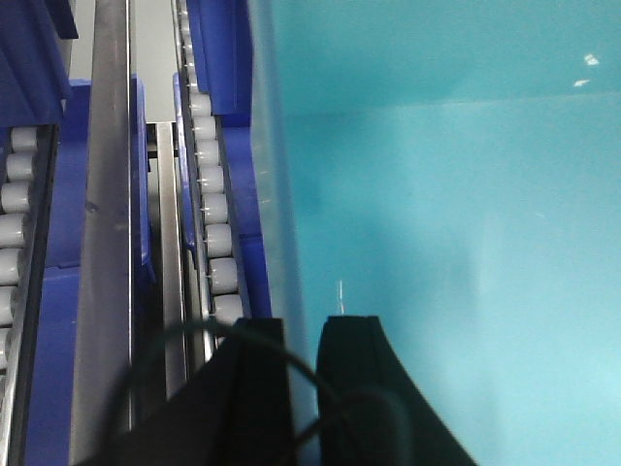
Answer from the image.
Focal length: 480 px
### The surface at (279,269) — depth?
~13.7 centimeters.

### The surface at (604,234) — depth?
~20.9 centimeters.

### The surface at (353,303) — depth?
~21.6 centimeters.

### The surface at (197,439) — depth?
~6.9 centimeters.

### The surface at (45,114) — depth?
~48.0 centimeters.

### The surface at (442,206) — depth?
~21.3 centimeters.

